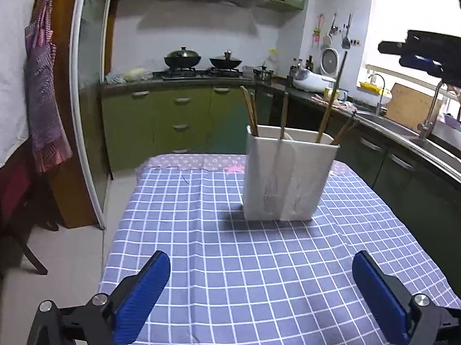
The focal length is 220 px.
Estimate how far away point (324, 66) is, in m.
1.64
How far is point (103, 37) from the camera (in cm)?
106.5
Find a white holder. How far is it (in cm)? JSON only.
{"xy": [285, 173], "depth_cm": 34.8}
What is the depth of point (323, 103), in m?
1.19
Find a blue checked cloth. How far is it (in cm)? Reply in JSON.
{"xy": [261, 326], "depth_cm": 23.7}
